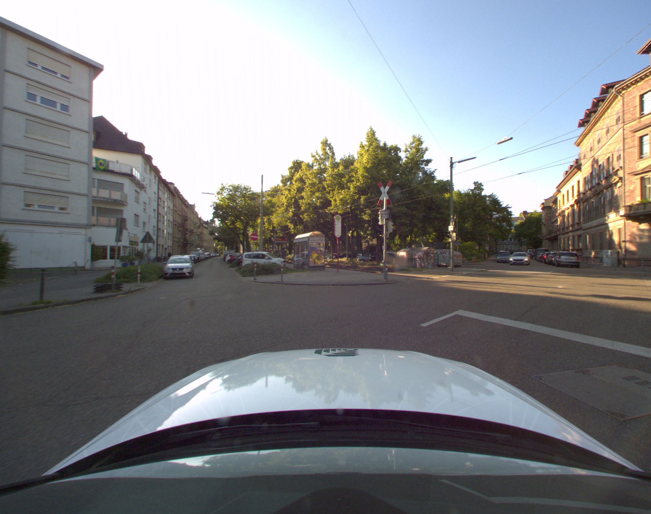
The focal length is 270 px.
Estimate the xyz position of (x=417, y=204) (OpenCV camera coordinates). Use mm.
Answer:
(11442, -6509, 32609)

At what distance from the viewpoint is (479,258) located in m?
38.7

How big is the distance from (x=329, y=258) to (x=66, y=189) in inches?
1235

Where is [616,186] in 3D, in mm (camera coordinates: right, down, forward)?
(28927, -6890, 25367)

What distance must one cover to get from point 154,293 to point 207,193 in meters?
21.0

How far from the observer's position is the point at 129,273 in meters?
15.5

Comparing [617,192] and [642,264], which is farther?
[617,192]

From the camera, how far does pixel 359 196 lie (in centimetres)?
2847

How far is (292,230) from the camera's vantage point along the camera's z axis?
57881 millimetres

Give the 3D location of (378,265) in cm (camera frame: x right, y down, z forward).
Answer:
(580, 90, 2897)

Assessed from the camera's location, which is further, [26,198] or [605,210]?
[605,210]

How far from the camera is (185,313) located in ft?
21.9

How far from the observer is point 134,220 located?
3417 cm

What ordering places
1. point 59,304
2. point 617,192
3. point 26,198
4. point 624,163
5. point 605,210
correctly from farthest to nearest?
point 605,210
point 617,192
point 624,163
point 26,198
point 59,304

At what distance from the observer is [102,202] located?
29.1m

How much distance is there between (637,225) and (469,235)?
69.1 feet

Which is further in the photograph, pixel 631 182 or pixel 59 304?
pixel 631 182

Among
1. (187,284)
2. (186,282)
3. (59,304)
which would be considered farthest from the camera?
(186,282)

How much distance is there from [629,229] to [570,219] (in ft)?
77.6

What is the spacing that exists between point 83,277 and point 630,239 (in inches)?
1768

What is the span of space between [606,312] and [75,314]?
41.4 feet

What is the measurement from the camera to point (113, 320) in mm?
6106

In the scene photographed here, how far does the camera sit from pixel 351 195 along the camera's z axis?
26.4 metres
